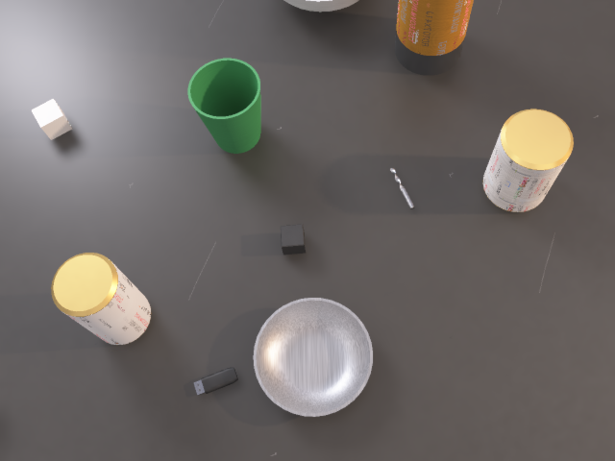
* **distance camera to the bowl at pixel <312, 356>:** 71 cm
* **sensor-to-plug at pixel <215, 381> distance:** 70 cm
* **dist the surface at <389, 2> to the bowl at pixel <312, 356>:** 50 cm
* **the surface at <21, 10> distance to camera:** 94 cm
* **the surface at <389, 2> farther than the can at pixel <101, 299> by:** 28 cm
